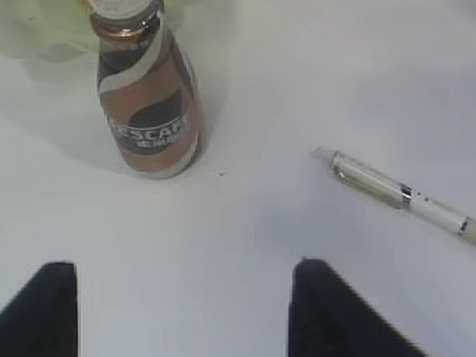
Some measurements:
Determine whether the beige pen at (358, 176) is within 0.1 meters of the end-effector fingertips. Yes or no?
no
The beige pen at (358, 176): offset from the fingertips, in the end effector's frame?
right: 0.111 meters / down: 0.103 meters / forward: 0.280 meters
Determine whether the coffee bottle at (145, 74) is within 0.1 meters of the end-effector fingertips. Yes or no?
no
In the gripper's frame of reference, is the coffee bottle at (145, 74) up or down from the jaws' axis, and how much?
down: 0.028 meters
